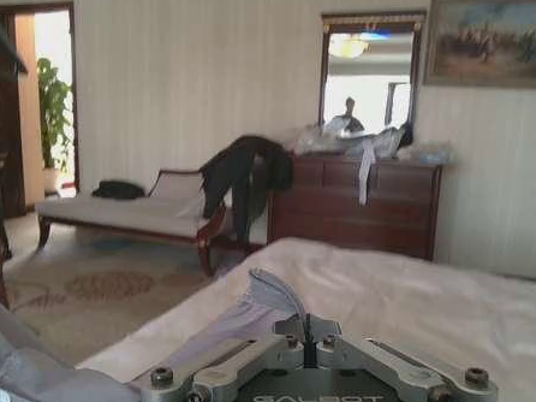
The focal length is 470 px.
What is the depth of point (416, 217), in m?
3.073
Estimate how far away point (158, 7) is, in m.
4.004
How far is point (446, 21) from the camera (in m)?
3.243
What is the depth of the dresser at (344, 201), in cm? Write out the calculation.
Physical size ≈ 112.0 cm
Endpoints: (274, 194), (436, 212)
Apparent size = √((436 - 274)² + (212 - 194)²) = 163 px
Depth = focal length · physical size / apparent size = 470 · 112.0 / 163 = 322.9 cm
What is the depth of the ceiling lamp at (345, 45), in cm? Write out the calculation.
Physical size ≈ 27.5 cm
Endpoints: (330, 44), (367, 48)
Apparent size = √((367 - 330)² + (48 - 44)²) = 37 px
Depth = focal length · physical size / apparent size = 470 · 27.5 / 37 = 349.3 cm
